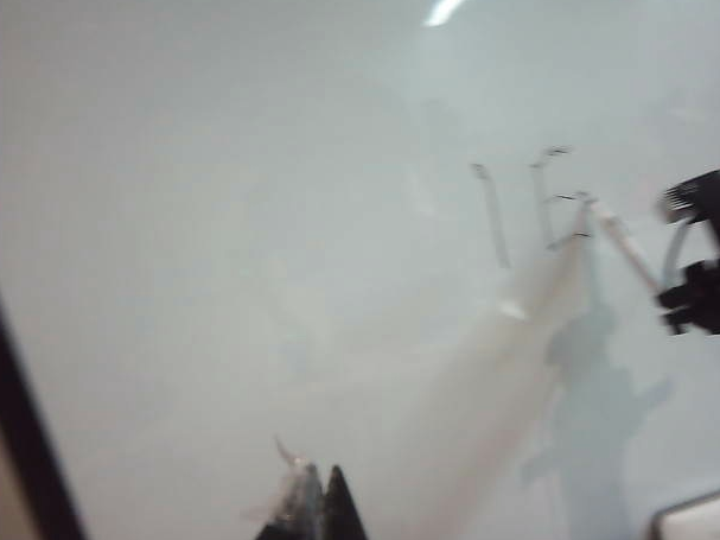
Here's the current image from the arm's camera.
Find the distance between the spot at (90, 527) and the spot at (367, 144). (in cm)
49
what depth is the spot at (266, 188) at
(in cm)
54
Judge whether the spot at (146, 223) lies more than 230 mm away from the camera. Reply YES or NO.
YES.
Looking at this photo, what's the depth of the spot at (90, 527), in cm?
57
